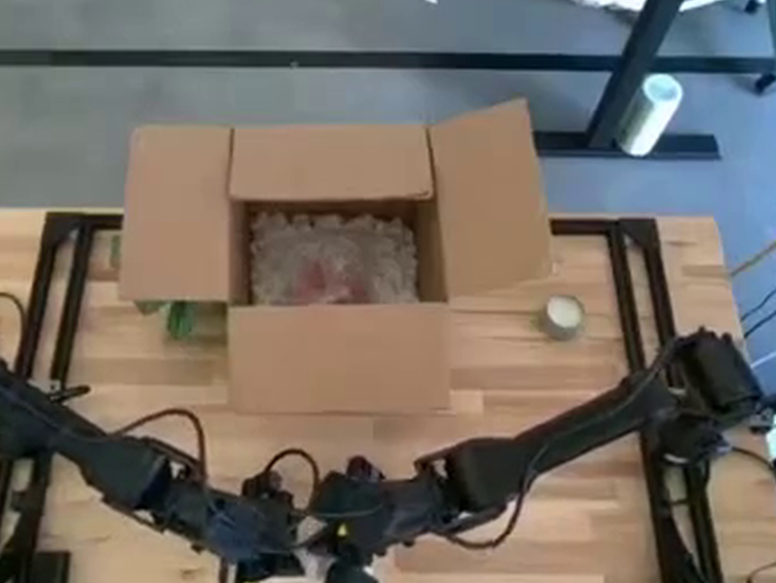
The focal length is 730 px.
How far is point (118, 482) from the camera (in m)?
0.73
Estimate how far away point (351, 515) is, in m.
0.72
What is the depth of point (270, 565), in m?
0.83
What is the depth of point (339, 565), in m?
0.78
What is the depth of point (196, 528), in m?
0.72
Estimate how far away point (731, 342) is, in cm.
69.2
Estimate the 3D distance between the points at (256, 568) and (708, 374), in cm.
50.9
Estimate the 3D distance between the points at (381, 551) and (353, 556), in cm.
3.3
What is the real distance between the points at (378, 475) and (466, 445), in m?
0.17
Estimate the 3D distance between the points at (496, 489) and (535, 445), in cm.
5.7
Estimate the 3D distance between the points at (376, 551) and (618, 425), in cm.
30.8
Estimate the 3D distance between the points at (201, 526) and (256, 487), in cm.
17.0
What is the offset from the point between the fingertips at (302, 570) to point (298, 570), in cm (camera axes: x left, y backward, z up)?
0.5, 1.5, 0.5
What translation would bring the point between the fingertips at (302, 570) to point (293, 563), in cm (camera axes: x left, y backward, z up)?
1.0, 1.9, 1.4
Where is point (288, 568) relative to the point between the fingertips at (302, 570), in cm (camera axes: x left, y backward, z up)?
1.5, 3.0, 1.2
